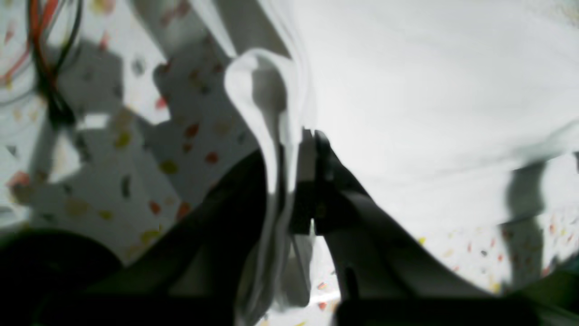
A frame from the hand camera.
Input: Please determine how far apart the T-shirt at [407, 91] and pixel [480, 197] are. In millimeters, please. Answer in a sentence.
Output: The distance from the T-shirt at [407, 91] to pixel [480, 197] is 140 mm.
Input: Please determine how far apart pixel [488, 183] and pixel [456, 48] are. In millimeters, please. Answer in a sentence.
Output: The distance from pixel [488, 183] to pixel [456, 48] is 141 mm.
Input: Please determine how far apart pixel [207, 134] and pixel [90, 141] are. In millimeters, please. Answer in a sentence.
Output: The distance from pixel [207, 134] to pixel [90, 141] is 74 mm.
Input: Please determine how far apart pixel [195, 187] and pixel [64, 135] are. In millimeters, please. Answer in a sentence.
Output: The distance from pixel [195, 187] to pixel [64, 135] is 87 mm.
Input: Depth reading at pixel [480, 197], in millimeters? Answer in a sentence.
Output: Pixel [480, 197] lies at roughly 253 mm from the camera.
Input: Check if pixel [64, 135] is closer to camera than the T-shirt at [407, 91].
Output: Yes.
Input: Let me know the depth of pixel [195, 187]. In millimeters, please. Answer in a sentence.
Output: The depth of pixel [195, 187] is 181 mm.
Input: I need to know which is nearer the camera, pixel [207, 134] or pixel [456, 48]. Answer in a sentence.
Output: Of pixel [207, 134] and pixel [456, 48], the camera is closer to pixel [207, 134].
